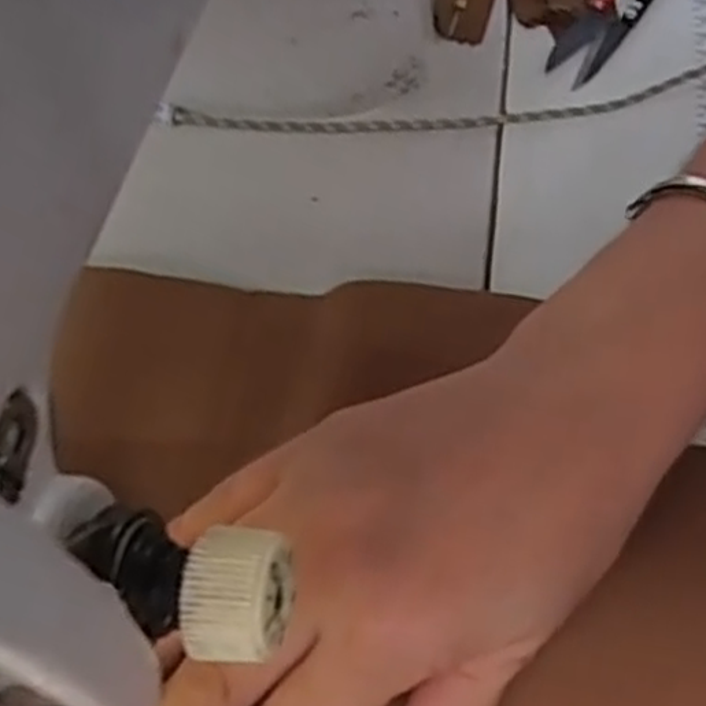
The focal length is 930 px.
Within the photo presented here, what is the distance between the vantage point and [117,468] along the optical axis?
0.298 metres

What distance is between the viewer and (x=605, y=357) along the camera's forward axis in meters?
0.226

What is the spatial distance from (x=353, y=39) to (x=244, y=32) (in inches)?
1.47

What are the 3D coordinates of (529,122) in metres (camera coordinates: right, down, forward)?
(0.068, -0.087, 0.357)

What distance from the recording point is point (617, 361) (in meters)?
0.225

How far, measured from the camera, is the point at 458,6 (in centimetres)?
39.9

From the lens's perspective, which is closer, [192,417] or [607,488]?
[607,488]

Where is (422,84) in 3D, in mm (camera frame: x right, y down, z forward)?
(29, -104, 374)

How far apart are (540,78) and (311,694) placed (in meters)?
0.256

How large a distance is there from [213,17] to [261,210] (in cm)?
6.6

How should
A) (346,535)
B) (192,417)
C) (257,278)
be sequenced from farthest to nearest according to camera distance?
(257,278)
(192,417)
(346,535)

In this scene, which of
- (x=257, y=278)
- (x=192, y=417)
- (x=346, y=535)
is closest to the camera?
(x=346, y=535)

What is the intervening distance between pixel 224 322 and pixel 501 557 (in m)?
0.147

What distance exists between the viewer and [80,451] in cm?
30.1

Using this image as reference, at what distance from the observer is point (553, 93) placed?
0.362m

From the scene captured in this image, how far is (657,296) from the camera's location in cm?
23.3

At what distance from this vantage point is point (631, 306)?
0.759 ft

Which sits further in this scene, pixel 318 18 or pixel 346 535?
pixel 318 18

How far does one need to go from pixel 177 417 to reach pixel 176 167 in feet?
0.365

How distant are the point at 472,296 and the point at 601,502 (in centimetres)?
11.3

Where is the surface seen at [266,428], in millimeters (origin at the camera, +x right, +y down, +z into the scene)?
(-26, 24, 297)

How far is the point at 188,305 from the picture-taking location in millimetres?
329

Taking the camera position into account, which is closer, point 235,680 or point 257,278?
point 235,680
